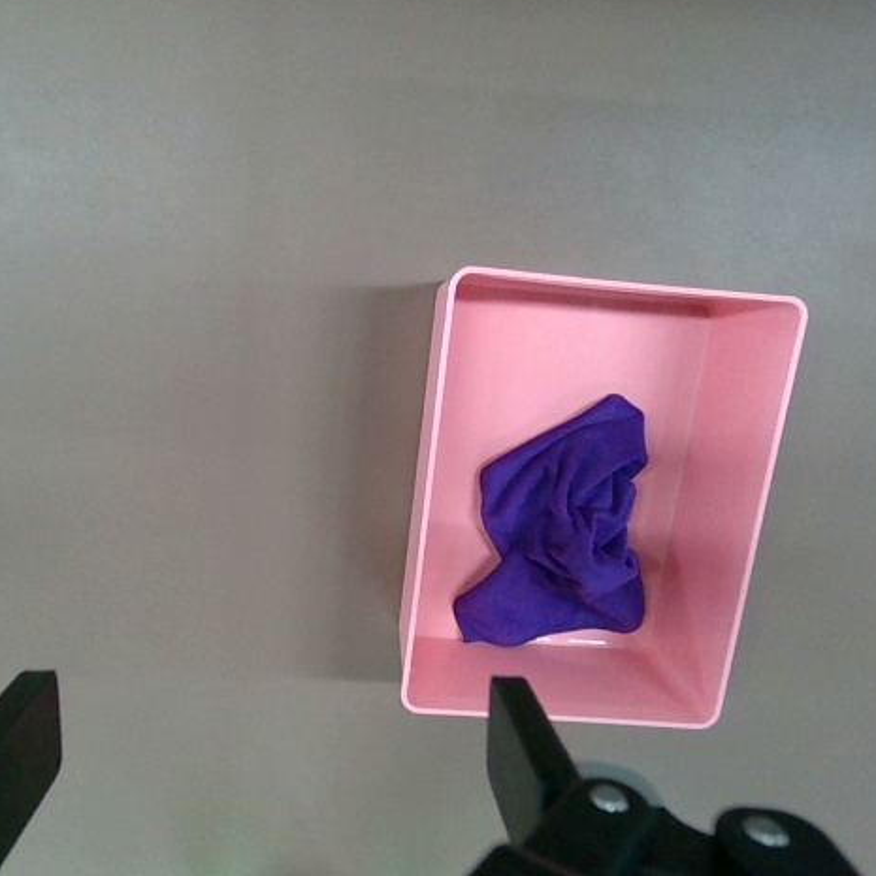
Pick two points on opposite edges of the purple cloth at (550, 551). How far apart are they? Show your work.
Actual size: about 17.8 cm
Edges: (548, 633), (553, 429)
Size in the image = sqrt((553 - 548)^2 + (633 - 429)^2) = 204 px
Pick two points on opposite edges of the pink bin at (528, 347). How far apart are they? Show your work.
Actual size: about 25.0 cm
Edges: (417, 483), (762, 522)
Size in the image = sqrt((762 - 417)^2 + (522 - 483)^2) = 347 px
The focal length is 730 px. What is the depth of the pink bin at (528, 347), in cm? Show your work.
Distance from the camera = focal length * actual size / size in the image = 730 * 25.0 / 347 = 52.6 cm
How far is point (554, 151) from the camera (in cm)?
55.0
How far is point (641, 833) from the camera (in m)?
0.097
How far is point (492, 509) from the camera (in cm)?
59.6
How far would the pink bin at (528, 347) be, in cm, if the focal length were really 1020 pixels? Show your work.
Distance from the camera = focal length * actual size / size in the image = 1020 * 25.0 / 347 = 73.5 cm
